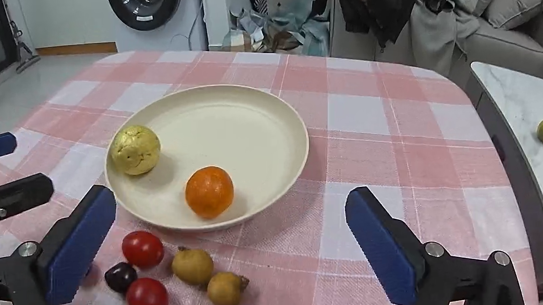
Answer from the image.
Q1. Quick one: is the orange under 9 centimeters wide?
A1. Yes.

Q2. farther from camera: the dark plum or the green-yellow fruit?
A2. green-yellow fruit

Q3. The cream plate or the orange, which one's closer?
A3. orange

